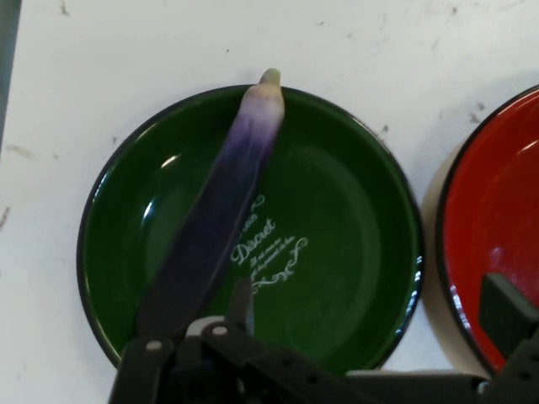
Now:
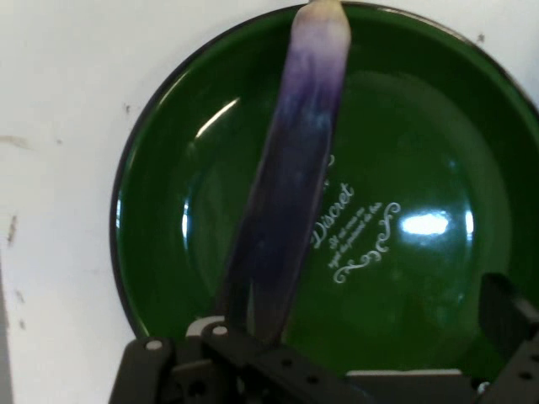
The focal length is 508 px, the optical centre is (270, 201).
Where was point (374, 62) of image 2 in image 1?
[302, 133]
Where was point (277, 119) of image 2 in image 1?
[220, 161]
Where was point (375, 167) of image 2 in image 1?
[293, 209]
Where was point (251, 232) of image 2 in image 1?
[187, 239]
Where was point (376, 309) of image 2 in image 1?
[277, 317]
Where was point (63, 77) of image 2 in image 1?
[68, 107]
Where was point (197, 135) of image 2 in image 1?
[163, 166]
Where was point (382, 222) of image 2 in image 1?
[293, 251]
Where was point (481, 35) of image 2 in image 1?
[386, 126]
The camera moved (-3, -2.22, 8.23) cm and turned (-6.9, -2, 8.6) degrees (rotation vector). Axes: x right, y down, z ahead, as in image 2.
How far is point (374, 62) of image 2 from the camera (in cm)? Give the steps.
Match in image 1: (302, 133)
Lens distortion: small
Corrected for the turn = (302, 133) rotated by (6.9, 2, -8.6) degrees = (305, 64)
Disparity in x = 305 − 374 = -69 px
Pixels from centre = 305 − 270 = 35 px
Depth = (focal length × move right − pixels from centre × move ahead) / disparity = (508 × (-3) − 35 × 8.23) / (-69) = (-1524 − 288.05) / (-69) = -1812.05 / (-69) = 26.3 cm
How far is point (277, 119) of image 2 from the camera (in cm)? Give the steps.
Match in image 1: (220, 161)
Lens distortion: small
Corrected for the turn = (220, 161) rotated by (6.9, 2, -8.6) degrees = (227, 106)
Disparity in x = 227 − 277 = -50 px
Pixels from centre = 227 − 270 = -43 px
Depth = (focal length × move right − pixels from centre × move ahead) / disparity = (508 × (-3) − (-43) × 8.23) / (-50) = (-1524 − (-353.89)) / (-50) = -1170.11 / (-50) = 23.4 cm
